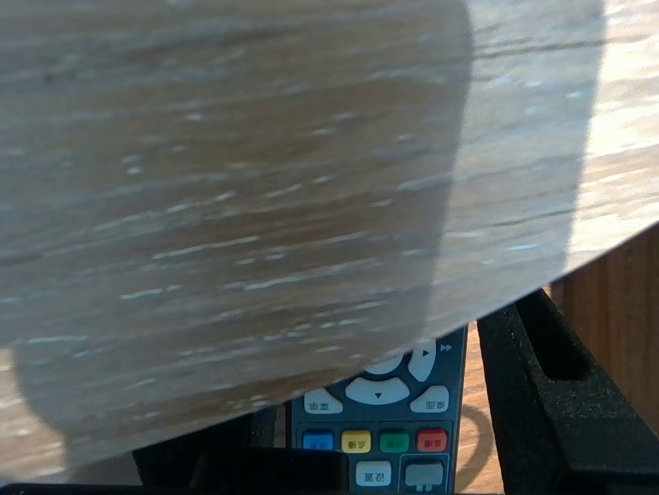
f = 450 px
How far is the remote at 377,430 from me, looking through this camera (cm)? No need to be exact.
11

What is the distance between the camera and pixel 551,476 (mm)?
67

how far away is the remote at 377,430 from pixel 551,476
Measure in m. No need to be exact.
0.05

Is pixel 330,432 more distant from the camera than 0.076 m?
yes

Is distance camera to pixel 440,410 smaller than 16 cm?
yes

